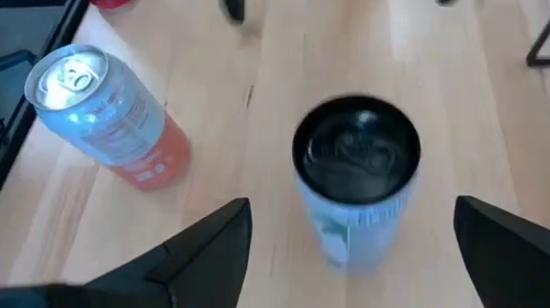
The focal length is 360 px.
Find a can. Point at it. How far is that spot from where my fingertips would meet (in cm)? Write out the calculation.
Where the fingertips would meet: pixel (354, 220), depth ≈ 10.9 cm
Can: pixel (97, 106), depth ≈ 22.6 cm
Ahead = object depth − fingertip depth = 22.6 − 10.9 = 11.7 cm
Right of the fingertips ≈ -15.2 cm
Down from the fingertips ≈ -5.2 cm
Total distance = √(ahead² + right² + down²) = √(11.7² + (-15.2)² + (-5.2)²) = 19.9 cm
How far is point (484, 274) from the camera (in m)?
0.090
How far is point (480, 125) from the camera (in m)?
0.327
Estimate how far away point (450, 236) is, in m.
0.284
